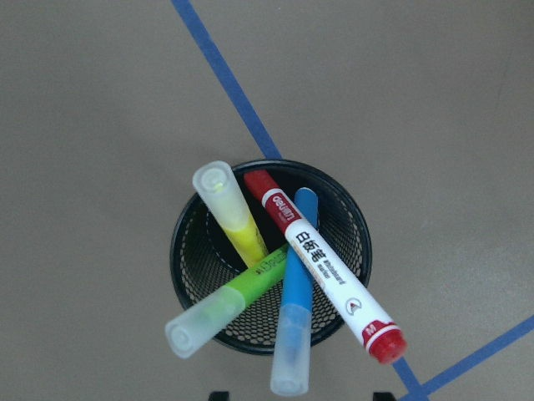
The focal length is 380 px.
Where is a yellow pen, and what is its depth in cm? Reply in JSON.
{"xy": [215, 184], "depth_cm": 14.7}
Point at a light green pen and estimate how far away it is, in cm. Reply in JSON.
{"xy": [189, 330], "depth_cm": 14.8}
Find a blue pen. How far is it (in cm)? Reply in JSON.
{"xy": [289, 373], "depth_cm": 14.5}
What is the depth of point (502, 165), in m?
0.269
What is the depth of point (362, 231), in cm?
16.9
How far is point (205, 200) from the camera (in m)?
0.152
